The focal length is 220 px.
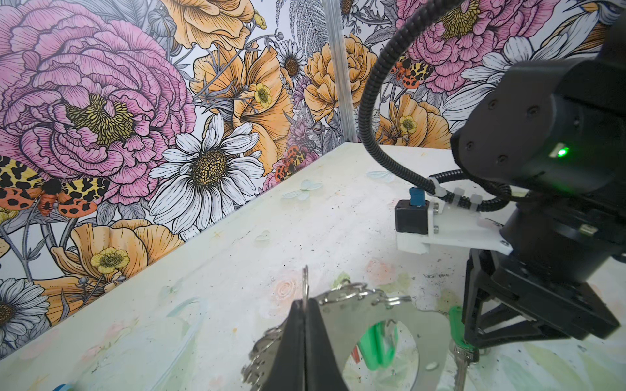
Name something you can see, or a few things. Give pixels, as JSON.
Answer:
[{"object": "keyring", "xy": [376, 311]}]

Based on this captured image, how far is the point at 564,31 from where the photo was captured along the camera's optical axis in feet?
1.444

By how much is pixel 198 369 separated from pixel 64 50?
55.5 cm

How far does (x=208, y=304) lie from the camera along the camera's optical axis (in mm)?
371

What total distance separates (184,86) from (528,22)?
2.550 feet

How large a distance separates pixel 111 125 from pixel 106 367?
0.406m

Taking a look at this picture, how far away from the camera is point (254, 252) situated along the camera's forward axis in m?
0.455

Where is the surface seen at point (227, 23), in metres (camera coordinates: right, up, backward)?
(-0.199, 0.397, -0.567)

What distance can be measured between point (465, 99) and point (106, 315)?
954 mm

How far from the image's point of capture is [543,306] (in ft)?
0.492

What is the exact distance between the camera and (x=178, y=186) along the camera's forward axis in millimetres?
557

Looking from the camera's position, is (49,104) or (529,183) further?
(49,104)

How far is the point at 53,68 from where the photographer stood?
393 millimetres

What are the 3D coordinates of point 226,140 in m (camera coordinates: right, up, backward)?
(-0.220, 0.123, -0.614)

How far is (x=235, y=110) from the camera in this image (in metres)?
0.618

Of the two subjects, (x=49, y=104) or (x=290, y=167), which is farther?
(x=290, y=167)

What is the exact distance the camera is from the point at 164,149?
0.522 m

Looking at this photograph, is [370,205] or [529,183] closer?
[529,183]
